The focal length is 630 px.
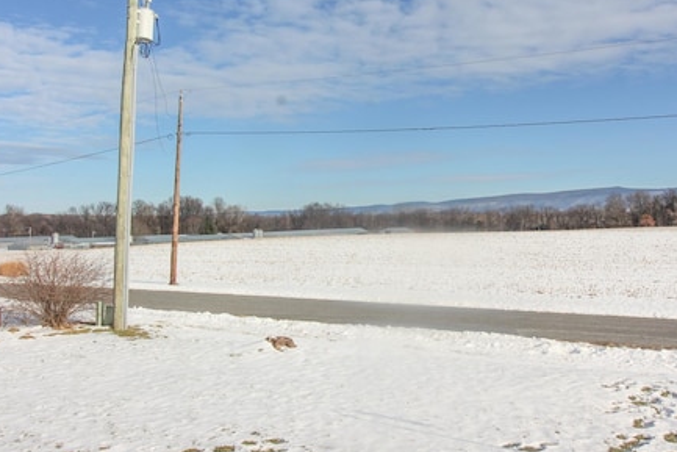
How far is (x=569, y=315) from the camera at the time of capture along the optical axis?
16.8m

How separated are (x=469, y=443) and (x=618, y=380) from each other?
11.9 ft

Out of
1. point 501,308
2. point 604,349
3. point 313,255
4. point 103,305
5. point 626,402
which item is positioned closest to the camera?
point 626,402

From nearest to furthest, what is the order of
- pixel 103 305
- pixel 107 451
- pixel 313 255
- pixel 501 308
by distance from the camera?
1. pixel 107 451
2. pixel 103 305
3. pixel 501 308
4. pixel 313 255

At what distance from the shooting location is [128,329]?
13.4 meters

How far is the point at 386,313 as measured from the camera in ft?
57.4

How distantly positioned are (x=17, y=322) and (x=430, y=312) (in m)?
10.2

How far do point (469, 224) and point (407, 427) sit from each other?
2978cm

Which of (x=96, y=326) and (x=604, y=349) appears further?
(x=96, y=326)

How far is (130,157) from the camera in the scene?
42.5 ft

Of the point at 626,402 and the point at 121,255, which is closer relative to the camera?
the point at 626,402

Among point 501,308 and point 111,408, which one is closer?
point 111,408

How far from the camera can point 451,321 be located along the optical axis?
15.7 m

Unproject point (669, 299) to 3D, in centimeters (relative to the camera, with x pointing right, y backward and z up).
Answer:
(1108, -2048, -246)

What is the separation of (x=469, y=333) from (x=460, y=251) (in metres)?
29.0

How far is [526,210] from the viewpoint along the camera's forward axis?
166ft

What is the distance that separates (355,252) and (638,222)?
46.9 meters

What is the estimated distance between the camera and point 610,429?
632 centimetres

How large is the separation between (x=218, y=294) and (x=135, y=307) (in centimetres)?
470

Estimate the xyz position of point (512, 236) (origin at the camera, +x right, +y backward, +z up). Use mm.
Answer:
(15257, -54611, -978)

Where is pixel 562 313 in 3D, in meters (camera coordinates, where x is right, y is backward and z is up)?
(6.20, -17.17, -2.43)

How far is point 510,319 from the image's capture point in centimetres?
1588

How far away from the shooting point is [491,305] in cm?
1927
